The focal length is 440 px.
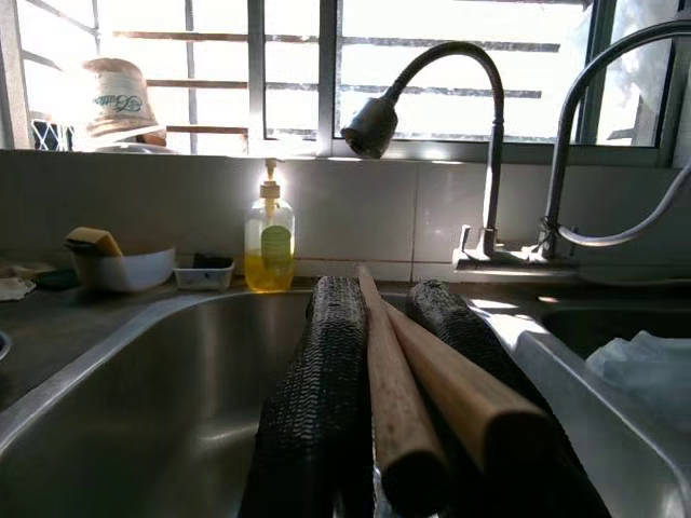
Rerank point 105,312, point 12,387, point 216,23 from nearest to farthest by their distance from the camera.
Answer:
point 12,387 → point 105,312 → point 216,23

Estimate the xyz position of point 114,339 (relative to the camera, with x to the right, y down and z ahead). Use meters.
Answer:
(-0.238, 0.091, 0.445)

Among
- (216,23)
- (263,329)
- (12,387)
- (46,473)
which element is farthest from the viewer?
(216,23)

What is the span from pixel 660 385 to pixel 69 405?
474 mm

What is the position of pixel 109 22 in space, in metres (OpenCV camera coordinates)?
(-0.505, -0.483, 0.928)

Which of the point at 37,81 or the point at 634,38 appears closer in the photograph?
the point at 634,38

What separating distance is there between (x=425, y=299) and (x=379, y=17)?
0.750 m

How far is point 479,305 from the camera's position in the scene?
59.8 cm

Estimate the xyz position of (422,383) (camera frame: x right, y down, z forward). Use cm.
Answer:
(1.1, 2.0, 6.5)

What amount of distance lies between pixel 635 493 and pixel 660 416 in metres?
0.073

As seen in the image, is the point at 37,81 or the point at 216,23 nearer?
the point at 37,81

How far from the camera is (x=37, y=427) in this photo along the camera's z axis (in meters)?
0.306

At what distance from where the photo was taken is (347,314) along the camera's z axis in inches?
3.08

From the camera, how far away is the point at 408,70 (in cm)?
44.9

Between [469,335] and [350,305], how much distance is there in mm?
22

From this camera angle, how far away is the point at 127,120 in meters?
0.875

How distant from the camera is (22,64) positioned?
2.528 ft

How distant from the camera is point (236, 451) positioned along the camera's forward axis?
1.803 ft

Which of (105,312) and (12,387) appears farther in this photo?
(105,312)

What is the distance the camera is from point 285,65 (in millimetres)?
721

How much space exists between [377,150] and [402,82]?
0.250 feet

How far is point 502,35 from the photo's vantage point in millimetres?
739

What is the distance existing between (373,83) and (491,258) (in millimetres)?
361
